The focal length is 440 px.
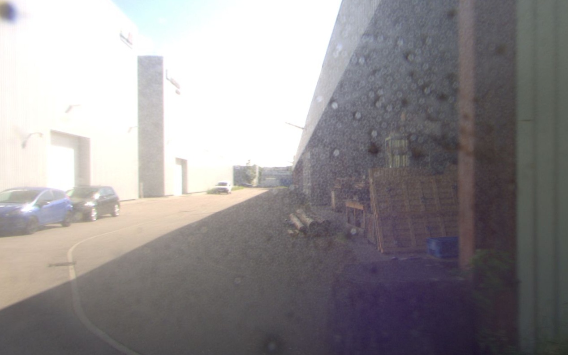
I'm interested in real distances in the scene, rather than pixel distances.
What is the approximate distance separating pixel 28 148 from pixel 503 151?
25.1 m

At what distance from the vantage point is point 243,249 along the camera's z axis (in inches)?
395

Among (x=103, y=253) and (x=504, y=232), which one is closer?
(x=504, y=232)

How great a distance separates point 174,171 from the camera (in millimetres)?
52305

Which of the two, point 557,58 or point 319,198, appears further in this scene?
point 319,198

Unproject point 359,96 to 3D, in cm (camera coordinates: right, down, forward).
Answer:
(365, -372, 2094)

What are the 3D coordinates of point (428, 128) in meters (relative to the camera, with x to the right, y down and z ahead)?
(3.72, -1.20, 10.91)

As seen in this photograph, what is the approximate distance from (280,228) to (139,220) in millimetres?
9179

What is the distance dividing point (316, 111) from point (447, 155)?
405 inches

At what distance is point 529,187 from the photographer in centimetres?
317

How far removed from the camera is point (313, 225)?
37.6ft

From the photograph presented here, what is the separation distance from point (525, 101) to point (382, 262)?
187 inches

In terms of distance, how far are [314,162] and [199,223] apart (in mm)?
13273

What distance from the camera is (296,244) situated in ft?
34.2

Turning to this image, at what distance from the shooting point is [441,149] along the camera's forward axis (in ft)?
36.4

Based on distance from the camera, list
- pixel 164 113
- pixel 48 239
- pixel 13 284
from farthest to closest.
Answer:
1. pixel 164 113
2. pixel 48 239
3. pixel 13 284

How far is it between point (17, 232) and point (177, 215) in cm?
835

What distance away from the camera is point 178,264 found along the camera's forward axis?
884 cm

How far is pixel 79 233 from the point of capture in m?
15.4

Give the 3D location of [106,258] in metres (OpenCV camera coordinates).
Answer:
(-3.88, 1.73, 10.25)

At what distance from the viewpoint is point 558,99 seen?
320 cm

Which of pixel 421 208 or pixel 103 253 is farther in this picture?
pixel 103 253

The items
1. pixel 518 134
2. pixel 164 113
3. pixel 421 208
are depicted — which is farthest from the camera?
pixel 164 113
